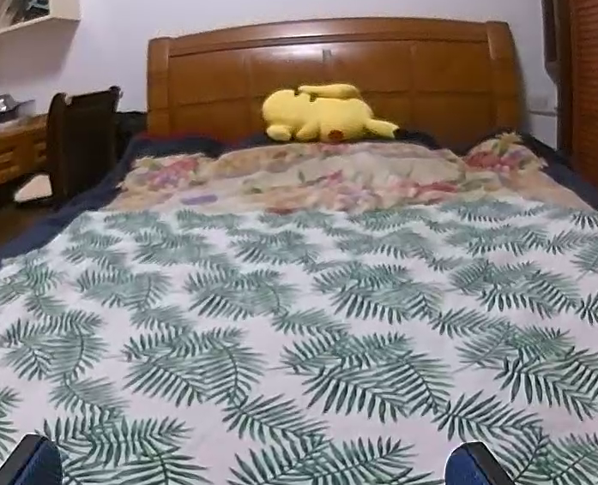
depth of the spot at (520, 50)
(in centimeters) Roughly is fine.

193

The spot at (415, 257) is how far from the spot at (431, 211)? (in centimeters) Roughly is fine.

28

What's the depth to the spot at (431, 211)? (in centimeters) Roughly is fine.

111

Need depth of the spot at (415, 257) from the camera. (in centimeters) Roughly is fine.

86

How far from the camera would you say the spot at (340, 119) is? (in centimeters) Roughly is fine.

179

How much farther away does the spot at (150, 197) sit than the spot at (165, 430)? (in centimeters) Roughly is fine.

99

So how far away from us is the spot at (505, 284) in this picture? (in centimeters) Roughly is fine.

73

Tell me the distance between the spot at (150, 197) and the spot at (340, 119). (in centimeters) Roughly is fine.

72

